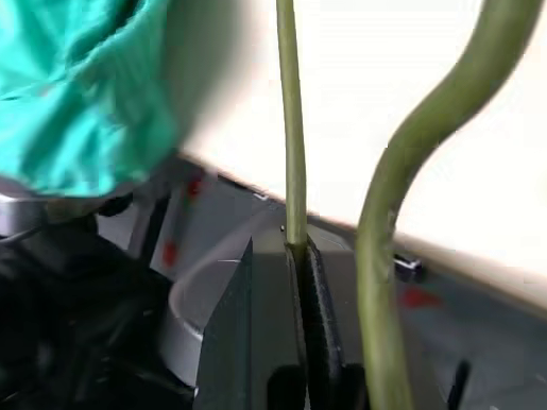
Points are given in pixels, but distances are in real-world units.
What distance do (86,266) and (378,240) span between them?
0.971ft

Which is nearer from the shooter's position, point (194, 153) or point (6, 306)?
point (194, 153)

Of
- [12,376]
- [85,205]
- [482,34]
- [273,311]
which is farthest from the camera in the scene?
[85,205]

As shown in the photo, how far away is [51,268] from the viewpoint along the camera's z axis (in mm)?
291

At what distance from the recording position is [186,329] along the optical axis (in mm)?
262

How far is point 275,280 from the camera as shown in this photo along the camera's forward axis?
73 millimetres

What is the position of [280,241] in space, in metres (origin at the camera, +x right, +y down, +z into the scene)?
(0.001, 0.007, 0.085)

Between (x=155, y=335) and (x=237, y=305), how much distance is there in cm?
24.8

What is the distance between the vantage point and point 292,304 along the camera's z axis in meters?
0.069

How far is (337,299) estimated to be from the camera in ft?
0.223

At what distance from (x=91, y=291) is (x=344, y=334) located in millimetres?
274

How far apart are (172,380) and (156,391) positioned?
0.044 feet

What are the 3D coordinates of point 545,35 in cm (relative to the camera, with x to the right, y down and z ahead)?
(5.3, -3.3, 8.4)

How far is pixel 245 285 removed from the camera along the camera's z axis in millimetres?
73

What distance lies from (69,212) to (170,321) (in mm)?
190

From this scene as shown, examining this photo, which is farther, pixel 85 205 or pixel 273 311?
pixel 85 205

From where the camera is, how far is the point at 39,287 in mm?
278

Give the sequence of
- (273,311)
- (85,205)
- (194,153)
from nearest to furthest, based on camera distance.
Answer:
(273,311) < (194,153) < (85,205)

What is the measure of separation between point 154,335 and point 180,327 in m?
0.041

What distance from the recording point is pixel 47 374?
264 mm

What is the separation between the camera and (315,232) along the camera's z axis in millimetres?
88

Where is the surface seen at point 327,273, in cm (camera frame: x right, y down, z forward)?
(0.9, 1.2, 7.3)

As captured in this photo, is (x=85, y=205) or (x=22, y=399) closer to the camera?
(x=22, y=399)
